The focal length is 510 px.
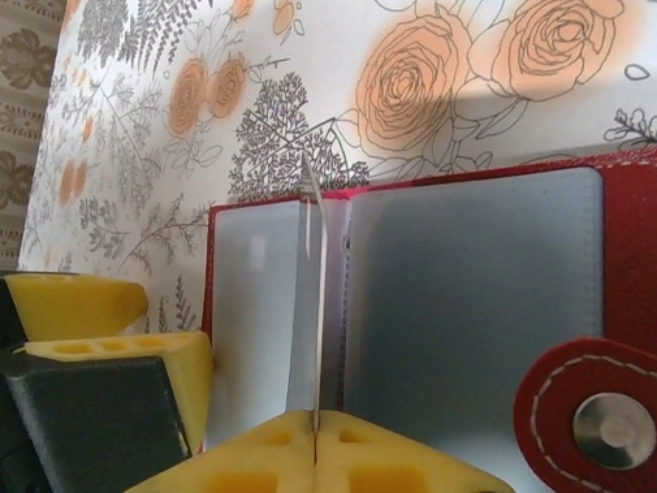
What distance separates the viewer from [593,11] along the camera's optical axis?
10.6 centimetres

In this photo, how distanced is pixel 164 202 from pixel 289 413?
0.625 feet

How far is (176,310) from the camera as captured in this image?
0.229 m

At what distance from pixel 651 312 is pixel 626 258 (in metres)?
0.010

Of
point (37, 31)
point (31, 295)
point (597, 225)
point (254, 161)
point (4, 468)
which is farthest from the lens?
point (37, 31)

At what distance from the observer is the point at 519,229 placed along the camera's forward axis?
10.6 cm

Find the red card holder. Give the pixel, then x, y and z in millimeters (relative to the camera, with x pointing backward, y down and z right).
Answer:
(649, 211), at (-90, -6, 56)

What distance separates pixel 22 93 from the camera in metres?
0.565

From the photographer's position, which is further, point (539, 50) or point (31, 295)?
point (31, 295)

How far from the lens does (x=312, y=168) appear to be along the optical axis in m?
0.168

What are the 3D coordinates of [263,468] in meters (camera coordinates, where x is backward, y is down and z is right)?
(-0.070, 0.031, -0.009)

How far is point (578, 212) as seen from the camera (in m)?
0.098

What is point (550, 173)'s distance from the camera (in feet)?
0.340

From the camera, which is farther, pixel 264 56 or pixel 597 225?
pixel 264 56

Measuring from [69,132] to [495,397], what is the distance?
434mm

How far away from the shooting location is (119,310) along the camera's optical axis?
0.247 m

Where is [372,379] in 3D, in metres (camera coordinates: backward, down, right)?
(-0.131, 0.034, 0.011)

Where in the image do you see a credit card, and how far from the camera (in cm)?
(308, 310), 14.9 cm

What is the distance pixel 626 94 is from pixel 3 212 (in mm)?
638
